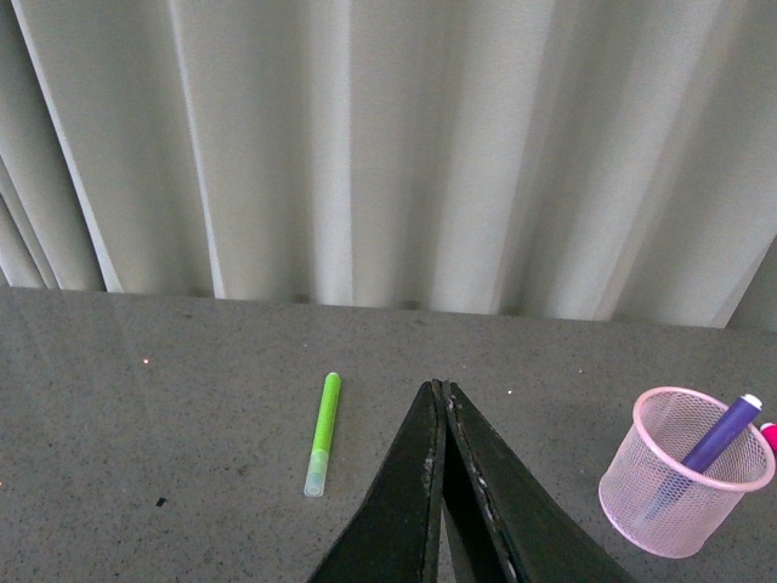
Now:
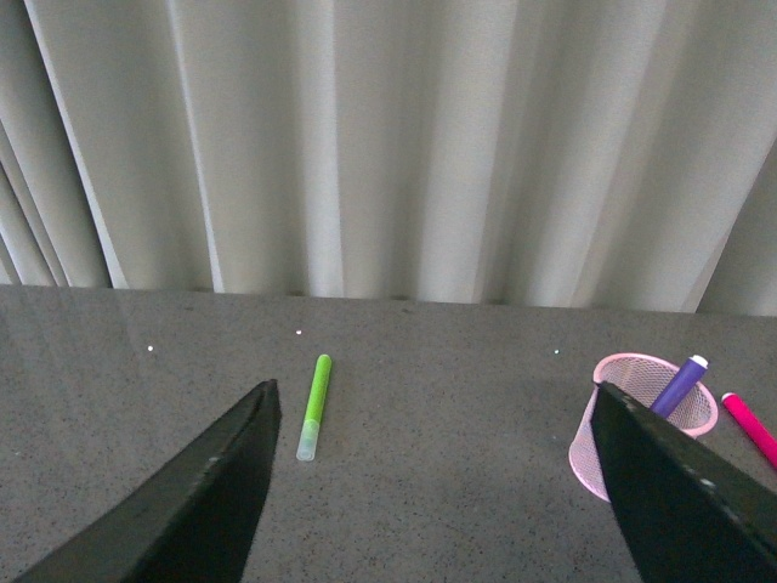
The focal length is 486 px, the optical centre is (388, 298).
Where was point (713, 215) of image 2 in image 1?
[753, 226]
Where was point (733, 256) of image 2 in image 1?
[770, 269]
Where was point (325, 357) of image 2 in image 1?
[334, 376]
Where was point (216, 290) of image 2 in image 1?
[217, 296]
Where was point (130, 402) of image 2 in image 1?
[123, 425]
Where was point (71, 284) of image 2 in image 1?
[61, 287]
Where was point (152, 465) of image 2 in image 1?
[146, 501]
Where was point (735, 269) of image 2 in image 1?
[770, 282]
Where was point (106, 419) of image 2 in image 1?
[96, 445]
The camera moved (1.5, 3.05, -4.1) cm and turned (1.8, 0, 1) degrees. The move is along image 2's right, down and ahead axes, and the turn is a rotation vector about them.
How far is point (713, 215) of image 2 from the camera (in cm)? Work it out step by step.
In image 1: (753, 226)
Lens distortion: small
Corrected for the turn = (753, 226) rotated by (-1.8, 0, -1) degrees = (750, 235)
Shift in x = 750 − 713 = 37 px
Pixels from centre = 750 − 388 = 362 px
Depth = (focal length × move right − pixels from centre × move ahead) / shift = (486 × 1.5 − 362 × (-4.1)) / 37 = (729 − (-1484.2)) / 37 = 2213.2 / 37 = 59.8 cm
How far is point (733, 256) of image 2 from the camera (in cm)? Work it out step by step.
In image 1: (770, 269)
Lens distortion: small
Corrected for the turn = (770, 269) rotated by (-1.8, 0, -1) degrees = (769, 278)
Shift in x = 769 − 733 = 36 px
Pixels from centre = 769 − 388 = 381 px
Depth = (focal length × move right − pixels from centre × move ahead) / shift = (486 × 1.5 − 381 × (-4.1)) / 36 = (729 − (-1562.1)) / 36 = 2291.1 / 36 = 63.6 cm
